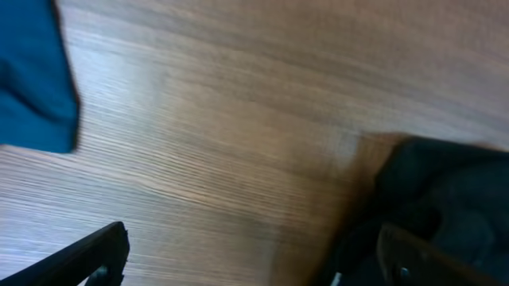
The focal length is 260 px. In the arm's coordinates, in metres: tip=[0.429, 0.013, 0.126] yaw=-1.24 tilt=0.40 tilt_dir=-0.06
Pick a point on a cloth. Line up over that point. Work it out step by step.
Cloth: at (37, 94)
Going straight down, the gripper lands at: (229, 167)
Gap right in the image ≈ -0.143 m
Gap up in the image ≈ 0.061 m
Image right, in the arm's axes = (cos(yaw), sin(yaw)) = (cos(-1.24), sin(-1.24)) = (0.325, -0.946)
Image up, in the arm's axes = (-sin(yaw), cos(yaw)) = (0.946, 0.325)
Move = gap right × image right + gap up × image up = -0.143 × (0.325, -0.946) + 0.061 × (0.946, 0.325) = (0.011, 0.155) m
Target = tip + move = (0.429, 0.013) + (0.011, 0.155) = (0.440, 0.168) m
Distance to move = √(0.011² + 0.155²) = 0.155 m
Already lined up (within 0.02 m)? 0.155 ≥ 0.02, so no
